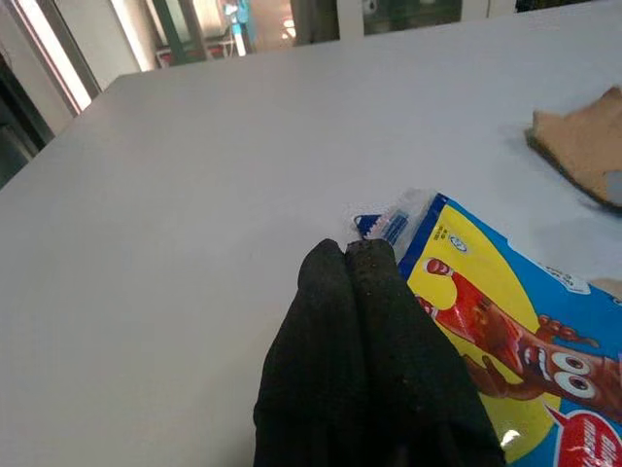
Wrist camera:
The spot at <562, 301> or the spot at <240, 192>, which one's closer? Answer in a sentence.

The spot at <562, 301> is closer.

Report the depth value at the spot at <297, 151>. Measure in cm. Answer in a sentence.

It's roughly 35.5 cm from the lens.

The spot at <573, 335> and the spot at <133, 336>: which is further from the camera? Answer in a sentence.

My answer is the spot at <133, 336>.

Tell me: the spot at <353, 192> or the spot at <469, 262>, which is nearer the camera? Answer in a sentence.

The spot at <469, 262> sits closer.

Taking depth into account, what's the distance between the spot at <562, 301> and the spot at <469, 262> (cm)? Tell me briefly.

Looks like 3.7 cm.

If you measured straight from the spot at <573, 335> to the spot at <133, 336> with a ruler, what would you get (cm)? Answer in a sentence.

The distance is about 22.0 cm.

